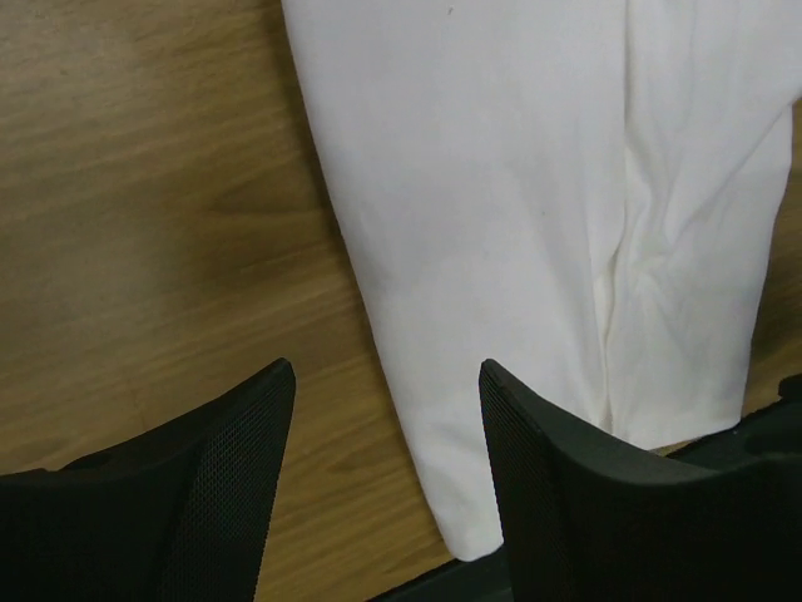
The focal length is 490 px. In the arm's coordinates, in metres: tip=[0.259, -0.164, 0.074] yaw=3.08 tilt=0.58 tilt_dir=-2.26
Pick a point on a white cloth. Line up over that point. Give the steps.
White cloth: pixel (555, 172)
Going straight down, the gripper lands at: (336, 298)
Offset right in the picture ≈ 0.097 m
Offset up in the picture ≈ 0.045 m
Picture right, in the arm's axes = (cos(yaw), sin(yaw)) = (cos(3.08), sin(3.08)) = (-0.998, 0.062)
Picture up, in the arm's axes = (-sin(yaw), cos(yaw)) = (-0.062, -0.998)
Move = offset right * picture right + offset up * picture up = 0.097 * (-0.998, 0.062) + 0.045 * (-0.062, -0.998) = (-0.100, -0.039) m
Goal = tip + move = (0.259, -0.164) + (-0.100, -0.039) = (0.159, -0.203) m
Length of the move = sqrt((-0.100)^2 + (-0.039)^2) = 0.107 m
Lined up to begin with (within 0.02 m)? 0.107 >= 0.02, so no
